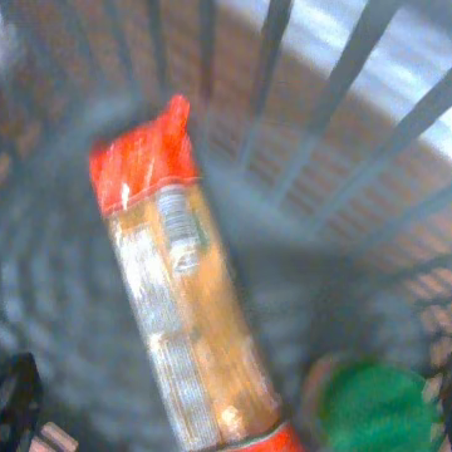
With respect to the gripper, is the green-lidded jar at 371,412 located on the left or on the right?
right
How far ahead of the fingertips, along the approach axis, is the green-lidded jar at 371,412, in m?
around 0.100 m
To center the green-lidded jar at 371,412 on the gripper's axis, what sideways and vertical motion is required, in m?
0.073 m to the right / 0.128 m down
